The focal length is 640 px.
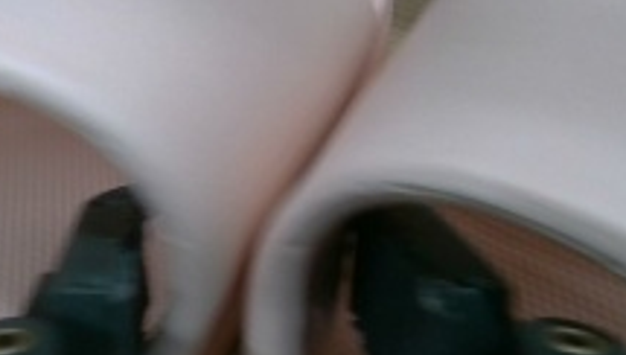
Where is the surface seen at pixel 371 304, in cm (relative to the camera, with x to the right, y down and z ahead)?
(0.8, 1.8, 9.2)

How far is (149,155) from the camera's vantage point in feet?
0.276

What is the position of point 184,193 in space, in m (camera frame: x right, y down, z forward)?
(-0.018, 0.002, 0.086)

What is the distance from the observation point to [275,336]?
0.088 m

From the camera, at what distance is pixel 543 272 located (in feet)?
0.439

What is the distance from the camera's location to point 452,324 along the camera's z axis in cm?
7.5

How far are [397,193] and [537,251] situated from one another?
0.069 metres

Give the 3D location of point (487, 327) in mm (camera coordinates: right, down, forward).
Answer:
(19, 17, 76)

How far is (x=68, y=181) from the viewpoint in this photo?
15.7 cm

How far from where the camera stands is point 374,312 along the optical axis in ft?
0.299

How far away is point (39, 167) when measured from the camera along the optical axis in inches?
6.27

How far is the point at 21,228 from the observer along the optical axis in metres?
0.149

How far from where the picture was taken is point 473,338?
0.249ft
